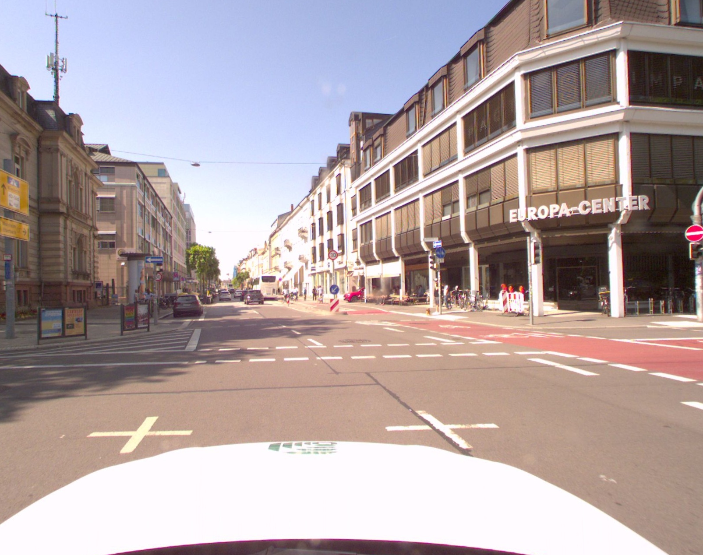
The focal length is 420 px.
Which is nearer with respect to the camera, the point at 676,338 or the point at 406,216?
the point at 676,338

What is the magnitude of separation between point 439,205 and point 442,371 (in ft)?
68.9

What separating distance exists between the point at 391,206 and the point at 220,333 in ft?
70.5

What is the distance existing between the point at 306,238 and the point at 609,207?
50002 millimetres

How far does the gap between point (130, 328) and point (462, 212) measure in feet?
58.5

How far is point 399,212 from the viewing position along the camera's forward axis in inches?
1276

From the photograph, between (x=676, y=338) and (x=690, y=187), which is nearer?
(x=676, y=338)

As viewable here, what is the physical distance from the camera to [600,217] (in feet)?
61.0

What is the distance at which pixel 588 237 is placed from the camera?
21987 mm

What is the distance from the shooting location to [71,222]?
27610 mm

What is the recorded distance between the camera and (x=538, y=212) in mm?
19234

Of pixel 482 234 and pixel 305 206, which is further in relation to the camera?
pixel 305 206

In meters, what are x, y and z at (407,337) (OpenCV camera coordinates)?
(1.52, 1.71, 12.52)

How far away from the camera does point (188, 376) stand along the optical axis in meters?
6.75

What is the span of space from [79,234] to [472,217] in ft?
88.7

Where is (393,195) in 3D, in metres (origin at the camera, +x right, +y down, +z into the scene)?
(2.92, -6.08, 32.82)

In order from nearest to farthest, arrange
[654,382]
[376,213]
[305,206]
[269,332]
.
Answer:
[654,382] < [269,332] < [376,213] < [305,206]

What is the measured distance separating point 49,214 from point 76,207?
4.75m

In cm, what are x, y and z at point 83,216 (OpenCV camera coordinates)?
(-2078, -462, 3035)

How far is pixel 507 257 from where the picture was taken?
25.8 metres

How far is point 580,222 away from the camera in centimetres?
1893

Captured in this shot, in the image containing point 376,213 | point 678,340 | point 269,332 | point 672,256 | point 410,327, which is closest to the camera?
point 678,340

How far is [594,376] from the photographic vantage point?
709 cm
